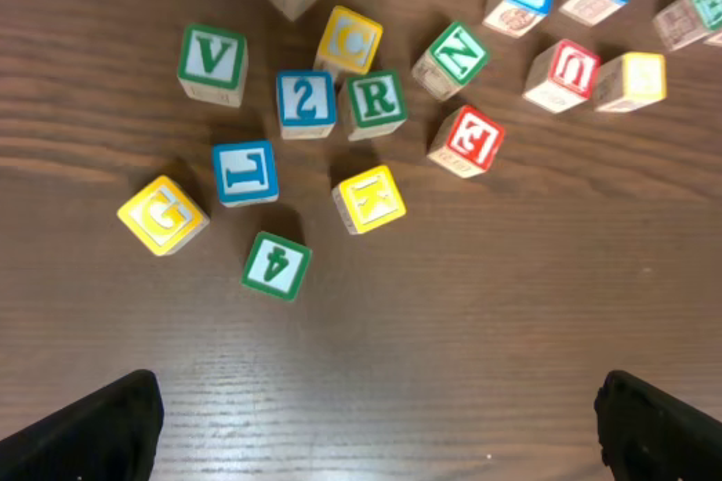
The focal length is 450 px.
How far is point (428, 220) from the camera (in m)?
0.288
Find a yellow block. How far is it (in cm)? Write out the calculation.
Location: (351, 38)
Edge pixels: (324, 30), (375, 51)
Size in the image = √((375 − 324)² + (51 − 30)²) = 55 px
Physical size ≈ 3.0 cm
Depth = focal length × physical size ÷ size in the image = 450 × 3.0 ÷ 55 = 24.5 cm
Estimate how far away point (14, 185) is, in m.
0.235
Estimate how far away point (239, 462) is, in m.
0.259
